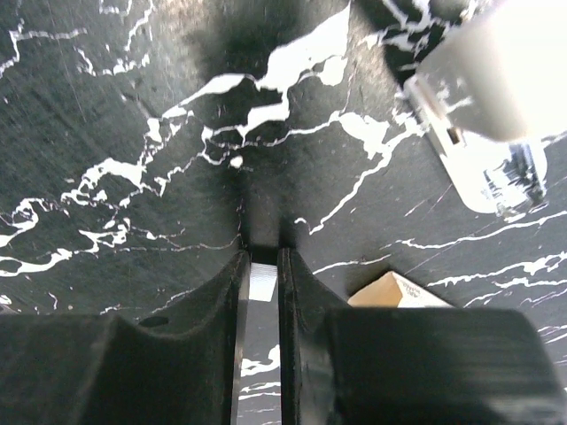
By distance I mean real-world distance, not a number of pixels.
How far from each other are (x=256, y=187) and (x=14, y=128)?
0.081 m

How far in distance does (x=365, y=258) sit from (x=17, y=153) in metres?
0.137

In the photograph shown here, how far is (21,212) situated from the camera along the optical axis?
0.134m

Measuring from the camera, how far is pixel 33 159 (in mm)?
119

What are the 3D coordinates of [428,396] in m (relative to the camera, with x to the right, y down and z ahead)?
(0.012, 0.015, 0.030)

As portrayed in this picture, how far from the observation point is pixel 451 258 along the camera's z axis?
0.503 feet

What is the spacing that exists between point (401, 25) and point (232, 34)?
0.046 metres

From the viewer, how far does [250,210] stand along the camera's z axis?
13.5cm

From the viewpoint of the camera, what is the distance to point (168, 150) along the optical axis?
11.8 centimetres

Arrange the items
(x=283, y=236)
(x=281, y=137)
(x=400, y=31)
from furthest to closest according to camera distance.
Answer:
(x=283, y=236)
(x=281, y=137)
(x=400, y=31)

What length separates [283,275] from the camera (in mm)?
110

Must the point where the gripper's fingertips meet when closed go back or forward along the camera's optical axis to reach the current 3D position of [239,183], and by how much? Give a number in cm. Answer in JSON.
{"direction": "back", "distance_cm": 2.3}

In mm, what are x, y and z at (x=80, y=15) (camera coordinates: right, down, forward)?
(-54, -53, 92)

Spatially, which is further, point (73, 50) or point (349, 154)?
point (349, 154)

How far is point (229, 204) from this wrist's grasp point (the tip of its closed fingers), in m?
0.030

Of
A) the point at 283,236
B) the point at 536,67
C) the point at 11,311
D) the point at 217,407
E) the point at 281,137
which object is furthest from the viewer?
the point at 11,311

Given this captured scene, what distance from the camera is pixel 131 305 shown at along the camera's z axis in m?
0.172

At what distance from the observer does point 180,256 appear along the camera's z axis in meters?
0.150

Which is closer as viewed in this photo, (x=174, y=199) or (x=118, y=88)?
(x=118, y=88)

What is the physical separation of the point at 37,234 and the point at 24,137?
46 millimetres

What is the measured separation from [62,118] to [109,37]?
0.032m

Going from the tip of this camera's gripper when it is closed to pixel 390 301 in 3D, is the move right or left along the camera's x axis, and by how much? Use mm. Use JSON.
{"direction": "right", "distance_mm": 53}

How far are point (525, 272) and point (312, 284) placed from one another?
4.75 inches

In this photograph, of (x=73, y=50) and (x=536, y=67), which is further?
(x=73, y=50)

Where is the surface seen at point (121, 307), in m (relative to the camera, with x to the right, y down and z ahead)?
(-0.081, 0.046, 0.174)

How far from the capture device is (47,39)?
9.5 centimetres

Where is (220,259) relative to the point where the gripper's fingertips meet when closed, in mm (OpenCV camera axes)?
(-20, 2, 3)
